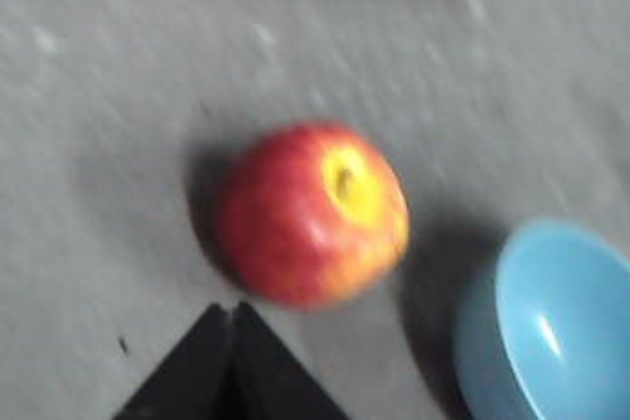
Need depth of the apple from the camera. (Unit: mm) about 311 millimeters
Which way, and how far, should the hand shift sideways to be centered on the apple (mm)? right 30 millimeters
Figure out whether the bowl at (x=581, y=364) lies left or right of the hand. right
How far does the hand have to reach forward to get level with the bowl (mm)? about 242 millimeters
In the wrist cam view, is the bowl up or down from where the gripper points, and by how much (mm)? down 186 millimeters
